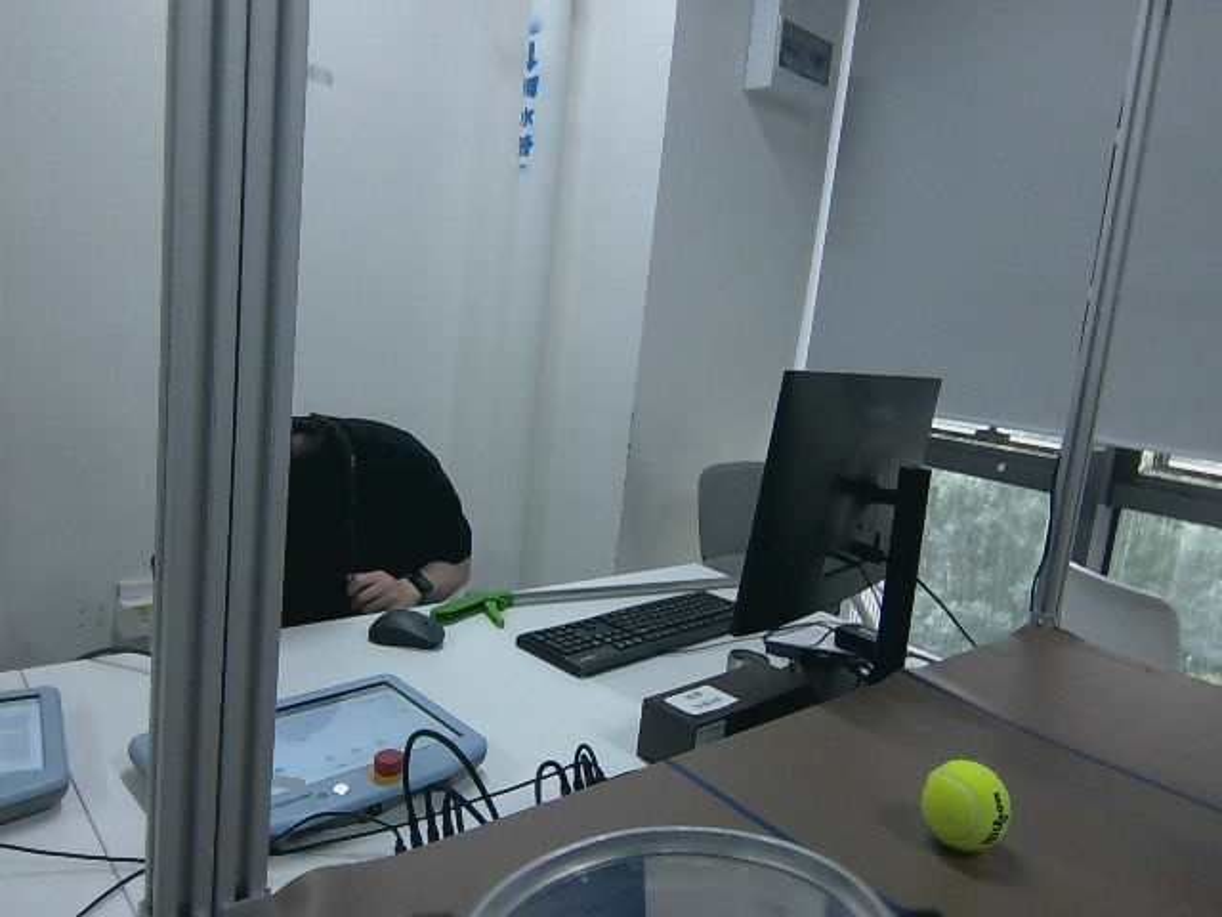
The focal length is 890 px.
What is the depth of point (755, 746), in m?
0.843
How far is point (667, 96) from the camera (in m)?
2.316
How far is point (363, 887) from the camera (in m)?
0.580
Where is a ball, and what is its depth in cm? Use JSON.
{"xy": [965, 801], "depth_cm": 68.5}
